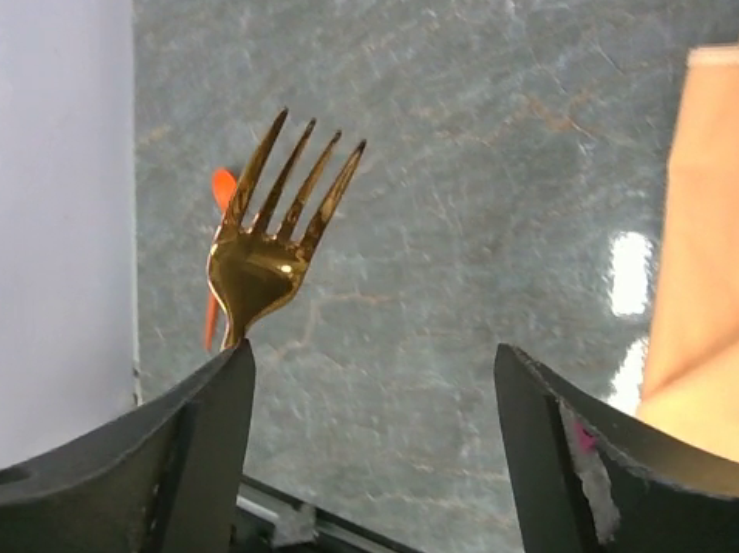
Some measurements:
| range to the fork from gripper tips | 0.037 m |
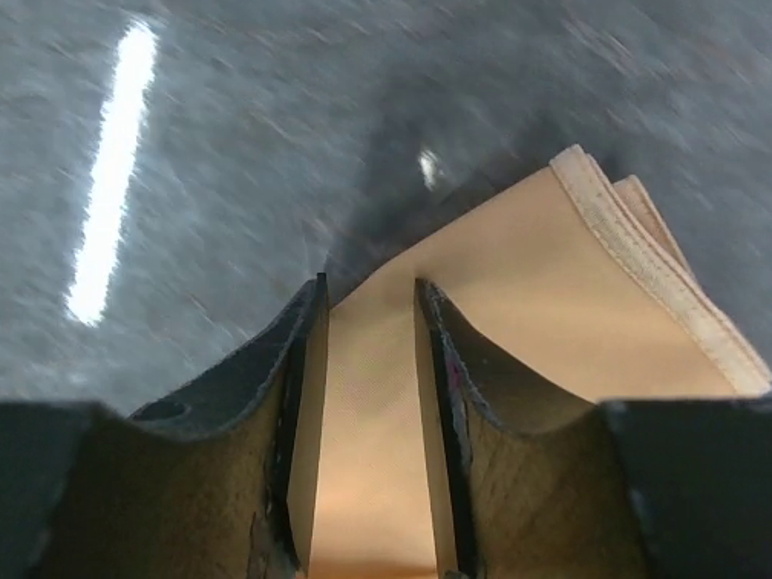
| range to the cloth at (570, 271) from gripper tips | 0.051 m |
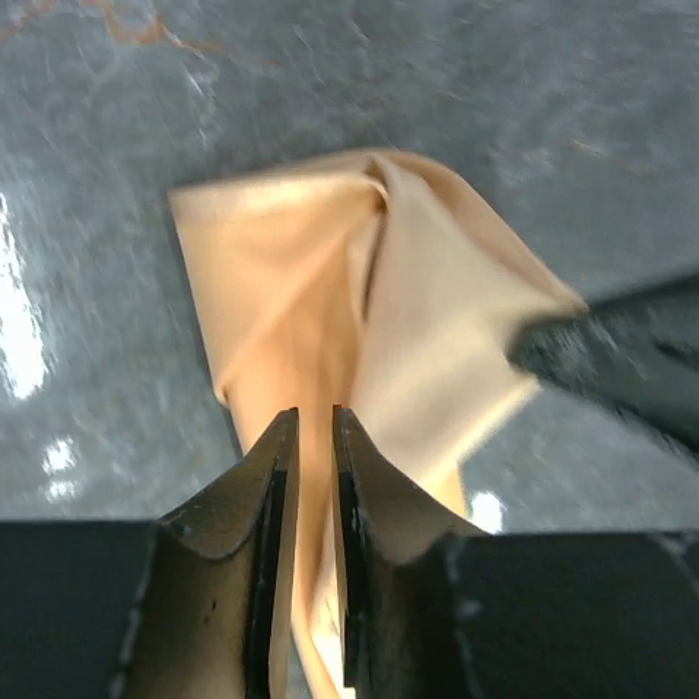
| range to the cloth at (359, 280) from gripper tips | 0.061 m |
